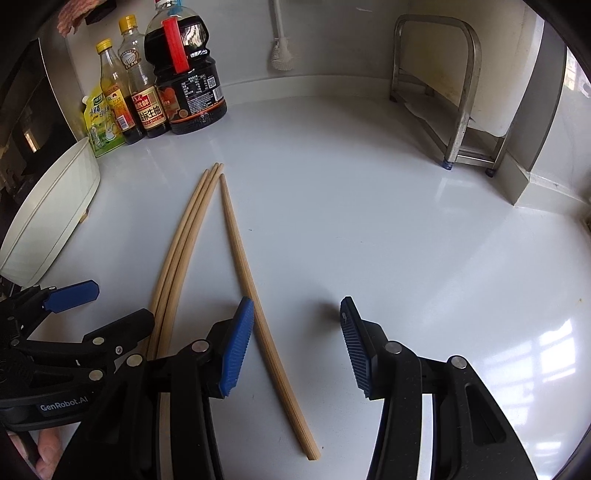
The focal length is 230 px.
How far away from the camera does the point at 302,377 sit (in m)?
0.110

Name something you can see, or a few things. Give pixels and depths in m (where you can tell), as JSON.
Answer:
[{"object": "single chopstick", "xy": [251, 292]}, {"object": "brush", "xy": [280, 55]}, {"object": "metal rack", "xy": [454, 96], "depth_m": 0.150}]

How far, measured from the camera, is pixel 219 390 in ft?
0.209

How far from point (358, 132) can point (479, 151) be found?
0.497 feet

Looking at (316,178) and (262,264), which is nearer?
(262,264)

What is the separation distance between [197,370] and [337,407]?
0.078 m

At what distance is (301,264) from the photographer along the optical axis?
0.488 ft

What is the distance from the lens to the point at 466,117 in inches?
5.48

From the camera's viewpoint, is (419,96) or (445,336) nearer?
(445,336)

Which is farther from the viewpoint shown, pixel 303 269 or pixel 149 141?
pixel 149 141

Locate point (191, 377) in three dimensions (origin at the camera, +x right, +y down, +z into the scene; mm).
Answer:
(-34, 41, 60)

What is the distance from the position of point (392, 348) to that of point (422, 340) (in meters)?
0.056

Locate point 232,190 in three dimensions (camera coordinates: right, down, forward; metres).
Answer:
(-0.058, -0.056, 0.197)

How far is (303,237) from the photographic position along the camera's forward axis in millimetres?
161

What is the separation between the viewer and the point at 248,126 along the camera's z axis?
0.274 m

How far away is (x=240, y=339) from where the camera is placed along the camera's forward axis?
92 mm

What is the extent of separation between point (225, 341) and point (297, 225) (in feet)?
0.348

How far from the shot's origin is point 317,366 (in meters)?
0.113
